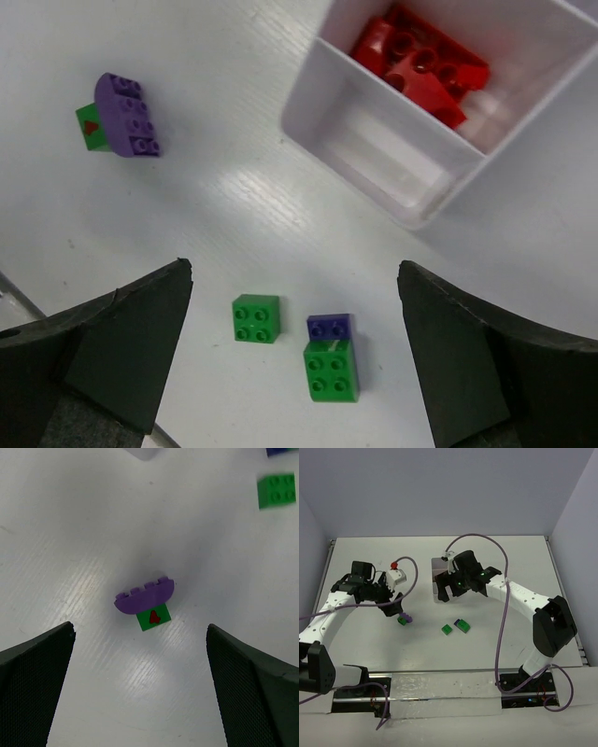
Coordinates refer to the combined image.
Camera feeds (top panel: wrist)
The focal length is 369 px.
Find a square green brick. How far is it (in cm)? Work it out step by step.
Pixel: (256, 318)
Endpoints: (256, 295), (256, 342)
Apparent size = 342 − 295 = 47 px
Real size ≈ 3.5 cm
Distance from the camera = focal length × real size / apparent size = 369 × 3.5 / 47 = 27.5 cm
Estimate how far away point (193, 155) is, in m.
0.29
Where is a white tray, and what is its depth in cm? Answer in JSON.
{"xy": [374, 159], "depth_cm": 25.1}
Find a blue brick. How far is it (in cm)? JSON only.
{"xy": [330, 326], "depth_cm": 27.1}
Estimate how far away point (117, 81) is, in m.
0.27
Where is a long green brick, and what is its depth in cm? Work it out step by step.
Pixel: (331, 370)
Endpoints: (329, 341), (332, 401)
Apparent size = √((332 − 329)² + (401 − 341)²) = 60 px
Real size ≈ 4.2 cm
Distance from the camera = focal length × real size / apparent size = 369 × 4.2 / 60 = 25.8 cm
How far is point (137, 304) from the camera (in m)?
0.10
